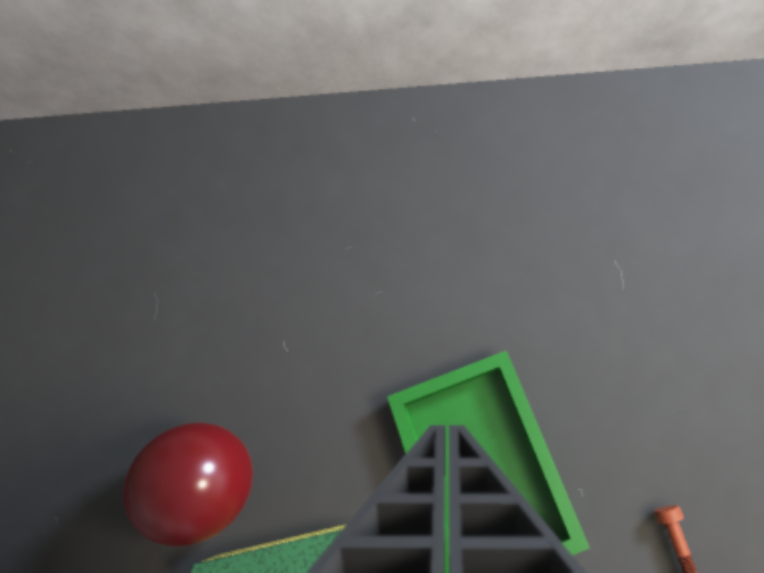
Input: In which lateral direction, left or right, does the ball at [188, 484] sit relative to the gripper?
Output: Left
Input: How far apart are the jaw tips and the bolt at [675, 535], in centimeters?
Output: 22.6 centimeters
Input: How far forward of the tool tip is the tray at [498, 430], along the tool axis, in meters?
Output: 0.141 meters
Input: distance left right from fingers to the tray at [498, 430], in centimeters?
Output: Right 3.3 centimeters
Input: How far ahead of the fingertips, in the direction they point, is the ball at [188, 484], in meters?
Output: 0.084 meters
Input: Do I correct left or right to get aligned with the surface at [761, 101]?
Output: Right
